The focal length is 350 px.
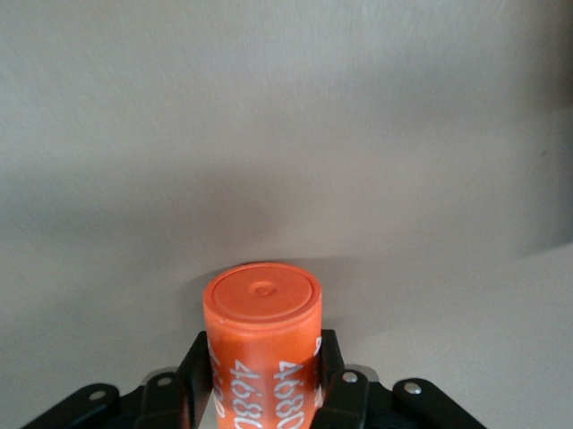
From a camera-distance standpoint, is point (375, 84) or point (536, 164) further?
point (536, 164)

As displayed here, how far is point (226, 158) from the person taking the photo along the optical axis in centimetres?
14.0

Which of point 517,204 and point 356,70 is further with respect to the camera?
point 517,204

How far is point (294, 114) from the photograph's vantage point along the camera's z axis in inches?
5.44

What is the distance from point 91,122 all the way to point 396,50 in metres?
0.12

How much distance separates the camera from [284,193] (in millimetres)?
148

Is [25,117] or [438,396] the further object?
[25,117]

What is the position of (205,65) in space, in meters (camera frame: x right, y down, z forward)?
(-0.031, -0.057, 0.128)

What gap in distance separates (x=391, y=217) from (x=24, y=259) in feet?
0.52

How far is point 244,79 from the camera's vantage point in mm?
132

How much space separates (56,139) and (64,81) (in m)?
0.02

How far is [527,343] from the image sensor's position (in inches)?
7.68

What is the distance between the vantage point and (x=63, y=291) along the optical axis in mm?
148

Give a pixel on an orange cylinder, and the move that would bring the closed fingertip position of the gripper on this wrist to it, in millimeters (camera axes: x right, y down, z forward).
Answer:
(261, 343), offset (1, -20, -48)

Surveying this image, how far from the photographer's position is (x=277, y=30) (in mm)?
128

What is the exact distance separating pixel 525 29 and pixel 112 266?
0.20 meters

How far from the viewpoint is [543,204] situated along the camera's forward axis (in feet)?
0.55

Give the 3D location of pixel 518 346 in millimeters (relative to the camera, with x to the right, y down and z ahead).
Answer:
(130, 73, 195)
